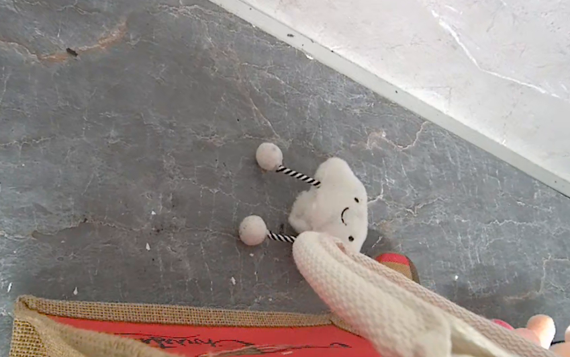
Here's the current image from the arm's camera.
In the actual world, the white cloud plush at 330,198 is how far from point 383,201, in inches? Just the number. 4.3
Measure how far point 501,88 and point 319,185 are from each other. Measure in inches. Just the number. 10.6
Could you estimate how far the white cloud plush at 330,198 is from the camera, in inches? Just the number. 14.5
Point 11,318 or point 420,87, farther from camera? point 420,87
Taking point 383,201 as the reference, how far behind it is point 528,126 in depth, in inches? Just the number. 5.0
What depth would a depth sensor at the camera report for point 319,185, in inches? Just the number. 14.8
